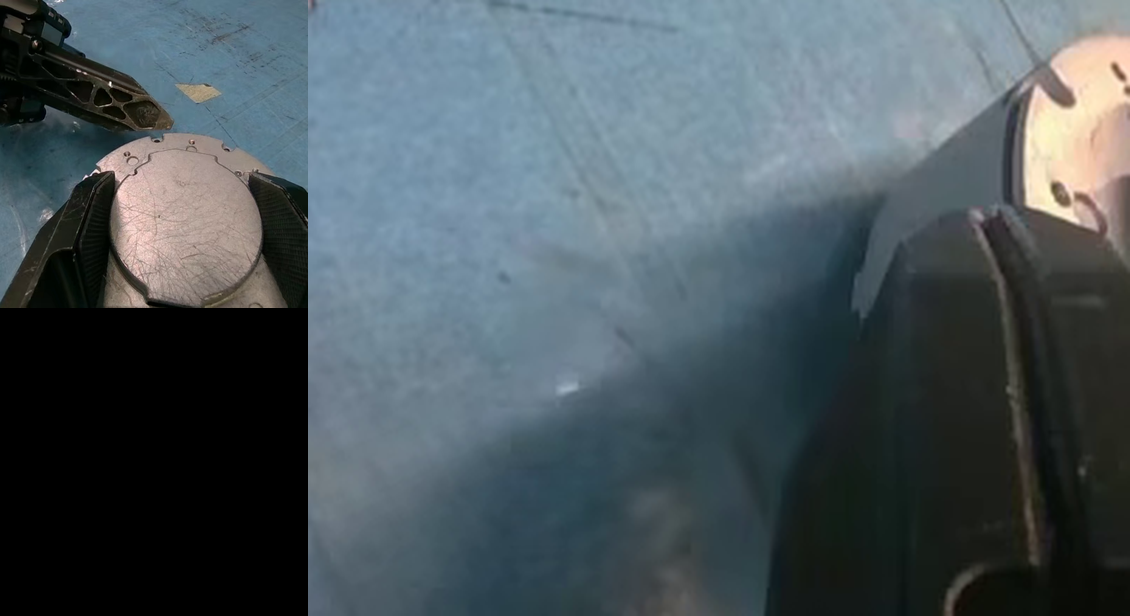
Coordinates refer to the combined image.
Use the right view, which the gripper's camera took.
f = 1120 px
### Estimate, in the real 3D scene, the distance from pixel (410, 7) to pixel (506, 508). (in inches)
2.2 inches

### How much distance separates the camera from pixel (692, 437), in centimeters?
11.7 centimeters

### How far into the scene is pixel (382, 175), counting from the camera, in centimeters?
11.0 centimeters

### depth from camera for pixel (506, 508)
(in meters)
0.103 meters

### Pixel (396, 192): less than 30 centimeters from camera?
Yes

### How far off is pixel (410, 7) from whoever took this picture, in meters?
0.121 meters

